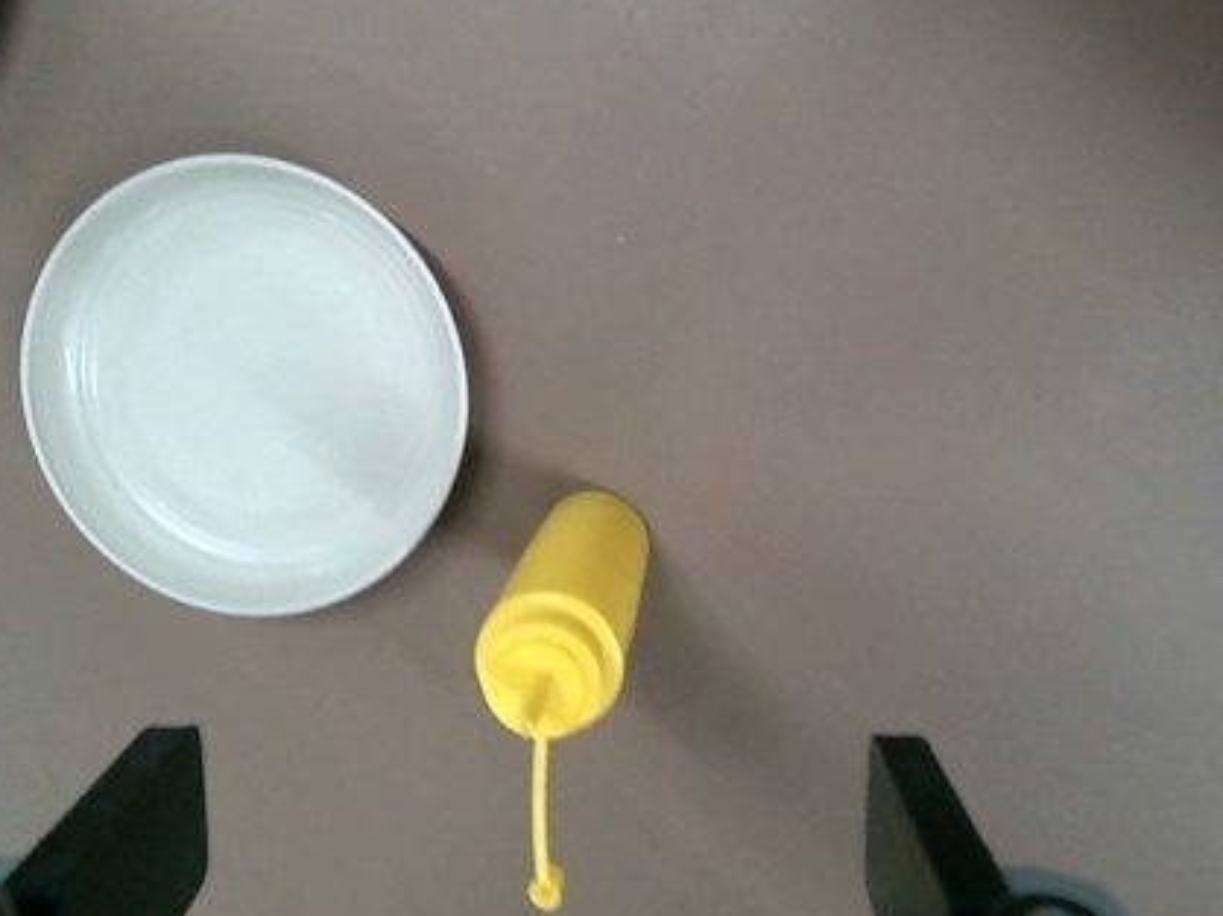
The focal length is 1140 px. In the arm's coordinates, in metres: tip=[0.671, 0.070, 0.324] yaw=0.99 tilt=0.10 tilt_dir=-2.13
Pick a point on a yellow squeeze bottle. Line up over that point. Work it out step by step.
Yellow squeeze bottle: pixel (560, 627)
Spot straight below the gripper: (666, 396)
Error right in the image ≈ -0.026 m
Error up in the image ≈ -0.049 m
Image right, in the arm's axes = (cos(yaw), sin(yaw)) = (cos(0.99), sin(0.99)) = (0.549, 0.836)
Image up, in the arm's axes = (-sin(yaw), cos(yaw)) = (-0.836, 0.549)
Move = error right * image right + error up * image up = -0.026 * (0.549, 0.836) + (-0.049) * (-0.836, 0.549) = (0.027, -0.049) m
New position = tip + move = (0.671, 0.070) + (0.027, -0.049) = (0.698, 0.021) m
Distance to move = sqrt(0.027^2 + (-0.049)^2) = 0.056 m
Already lined up (within 0.02 m)? 0.056 >= 0.02, so no
